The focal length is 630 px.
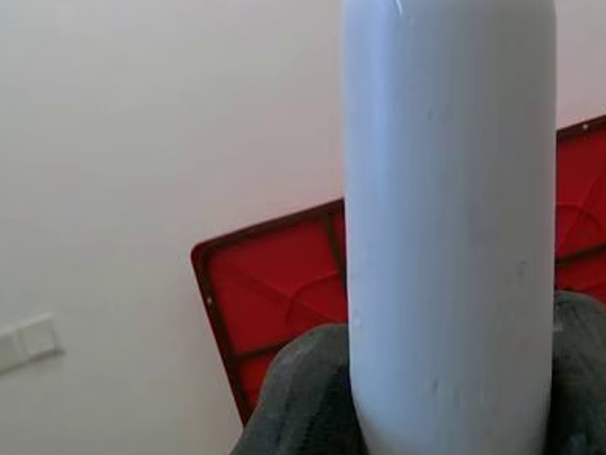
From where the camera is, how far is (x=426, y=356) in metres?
0.066

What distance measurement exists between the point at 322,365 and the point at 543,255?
0.027 metres

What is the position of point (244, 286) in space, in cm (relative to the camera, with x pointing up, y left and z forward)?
(-10.0, 9.8, 112.8)

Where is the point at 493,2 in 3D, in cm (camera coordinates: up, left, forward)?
(2.3, -1.9, 6.0)

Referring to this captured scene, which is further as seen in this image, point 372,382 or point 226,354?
point 226,354

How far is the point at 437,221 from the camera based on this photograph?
0.208ft

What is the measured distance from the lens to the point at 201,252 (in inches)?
44.41

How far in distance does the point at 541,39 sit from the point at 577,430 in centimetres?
4.1

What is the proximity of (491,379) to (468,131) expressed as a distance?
2.6 centimetres

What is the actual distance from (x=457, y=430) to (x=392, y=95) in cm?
3.6

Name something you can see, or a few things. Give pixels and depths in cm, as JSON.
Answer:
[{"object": "white grip", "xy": [451, 208], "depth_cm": 6.3}]

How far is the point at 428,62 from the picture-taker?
6.2 centimetres

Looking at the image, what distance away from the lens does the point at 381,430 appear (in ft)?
0.227

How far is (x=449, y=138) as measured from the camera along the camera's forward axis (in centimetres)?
6.2

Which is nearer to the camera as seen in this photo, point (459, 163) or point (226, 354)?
point (459, 163)

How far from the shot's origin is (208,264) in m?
1.132

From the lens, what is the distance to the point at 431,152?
63 mm
